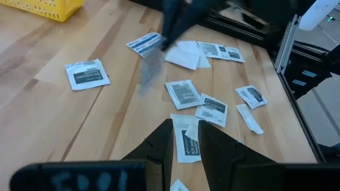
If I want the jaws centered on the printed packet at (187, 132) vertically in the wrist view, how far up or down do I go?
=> Down: 7.3 centimeters.
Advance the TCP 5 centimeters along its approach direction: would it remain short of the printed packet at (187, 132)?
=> Yes.
